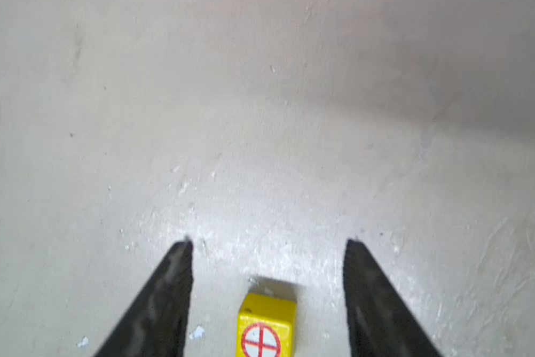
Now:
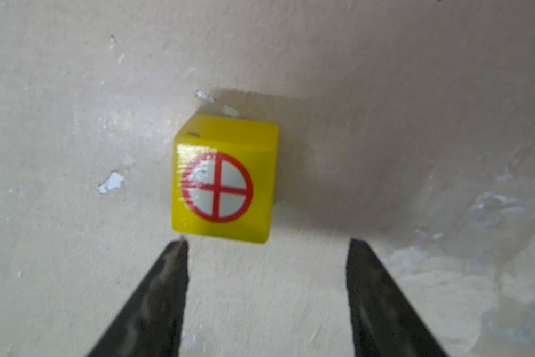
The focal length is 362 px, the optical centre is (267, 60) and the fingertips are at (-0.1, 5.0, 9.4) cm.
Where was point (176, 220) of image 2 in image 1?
out of view
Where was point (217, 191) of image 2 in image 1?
[261, 346]
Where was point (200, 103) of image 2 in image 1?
[251, 285]
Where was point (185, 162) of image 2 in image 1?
[243, 327]
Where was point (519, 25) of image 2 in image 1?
[427, 251]
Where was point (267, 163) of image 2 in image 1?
[289, 332]
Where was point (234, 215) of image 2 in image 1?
out of view
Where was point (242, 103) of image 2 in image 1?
[275, 286]
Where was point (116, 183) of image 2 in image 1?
[199, 333]
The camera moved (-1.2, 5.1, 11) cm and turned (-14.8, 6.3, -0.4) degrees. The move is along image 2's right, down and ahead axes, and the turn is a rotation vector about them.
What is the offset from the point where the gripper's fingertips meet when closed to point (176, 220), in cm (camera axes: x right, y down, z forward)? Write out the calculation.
Same point in image 1: out of view, so can't triangulate
Depth by eye ≈ 10.8 cm
Right of the camera ≈ -2.7 cm
Down from the camera ≈ 4.5 cm
Offset = (right, down, depth) − fingertips = (-2.7, 4.5, 10.8) − (-0.1, 5.0, 9.4) = (-2.6, -0.5, 1.4) cm
Is that point where the fingertips would close? no
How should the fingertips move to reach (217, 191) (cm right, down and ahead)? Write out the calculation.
Same point in image 1: (261, 346)
Lens distortion: small, but non-square pixels can throw off triangulation
Depth by eye ≈ 10.4 cm
Right of the camera ≈ -1.4 cm
Down from the camera ≈ 3.5 cm
Offset = (right, down, depth) − fingertips = (-1.4, 3.5, 10.4) − (-0.1, 5.0, 9.4) = (-1.3, -1.5, 1.0) cm
Is that point where the fingertips would close? no
